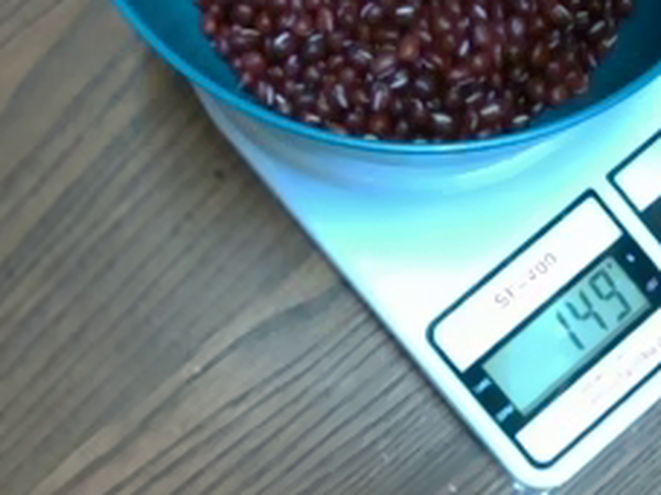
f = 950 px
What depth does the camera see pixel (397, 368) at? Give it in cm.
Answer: 29.6 cm
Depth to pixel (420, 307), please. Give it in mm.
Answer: 279 mm
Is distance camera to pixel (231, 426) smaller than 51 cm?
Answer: Yes
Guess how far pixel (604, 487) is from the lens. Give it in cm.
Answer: 28.2 cm
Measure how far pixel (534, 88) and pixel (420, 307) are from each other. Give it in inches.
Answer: 2.8 in
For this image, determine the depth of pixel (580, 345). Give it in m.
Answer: 0.275 m
